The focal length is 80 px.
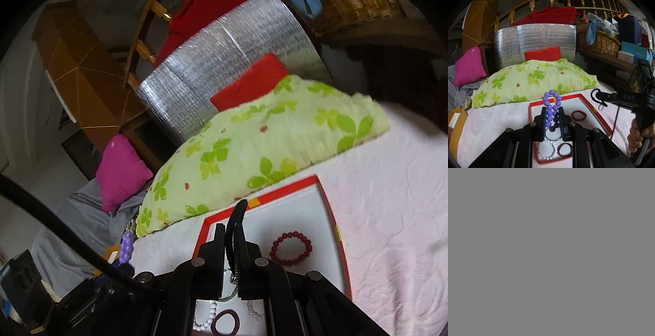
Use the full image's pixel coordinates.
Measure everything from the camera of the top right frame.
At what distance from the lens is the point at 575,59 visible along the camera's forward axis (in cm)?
96.6

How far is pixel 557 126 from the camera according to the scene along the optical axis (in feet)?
0.355

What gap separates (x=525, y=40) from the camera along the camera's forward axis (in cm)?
75.5

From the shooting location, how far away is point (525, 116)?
0.315m

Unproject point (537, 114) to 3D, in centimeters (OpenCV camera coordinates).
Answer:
(-5.9, 10.9, 32.0)

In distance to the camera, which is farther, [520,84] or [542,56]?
[542,56]

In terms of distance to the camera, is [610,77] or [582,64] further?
[582,64]

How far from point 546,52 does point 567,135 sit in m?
0.878

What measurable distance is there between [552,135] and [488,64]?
0.942 m

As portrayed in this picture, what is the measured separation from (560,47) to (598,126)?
89.4 centimetres

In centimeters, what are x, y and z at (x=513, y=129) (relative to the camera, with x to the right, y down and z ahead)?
(-14.6, 15.7, 25.5)

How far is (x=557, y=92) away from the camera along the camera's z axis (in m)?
0.429

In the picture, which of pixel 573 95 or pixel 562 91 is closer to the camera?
pixel 573 95

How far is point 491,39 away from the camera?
62.2 centimetres

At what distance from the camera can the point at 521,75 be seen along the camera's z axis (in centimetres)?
42.0

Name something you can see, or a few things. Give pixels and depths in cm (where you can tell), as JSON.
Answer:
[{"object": "green floral pillow", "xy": [532, 79], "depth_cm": 41.9}, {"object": "silver bangle", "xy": [551, 135]}, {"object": "dark maroon ring", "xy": [564, 149]}, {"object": "wicker basket", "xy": [599, 41], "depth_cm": 50.3}, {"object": "red bead bracelet", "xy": [579, 114]}, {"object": "purple bead bracelet", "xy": [551, 102]}]

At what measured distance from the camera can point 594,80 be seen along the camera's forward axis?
19.20 inches

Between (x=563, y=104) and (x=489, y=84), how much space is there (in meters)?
0.448
